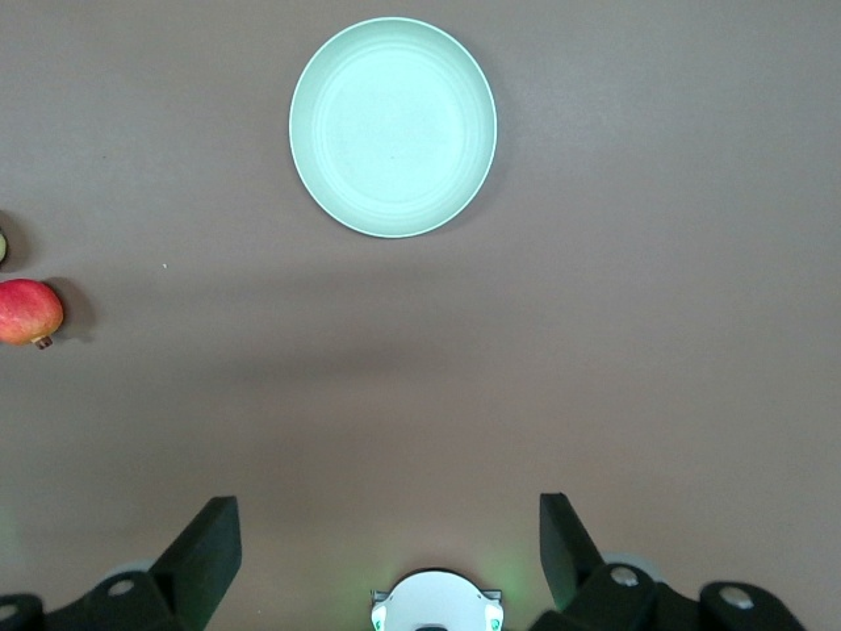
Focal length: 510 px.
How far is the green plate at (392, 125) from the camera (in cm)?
55.2
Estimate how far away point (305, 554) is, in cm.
72.1
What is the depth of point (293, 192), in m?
0.591
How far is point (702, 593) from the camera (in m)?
0.099
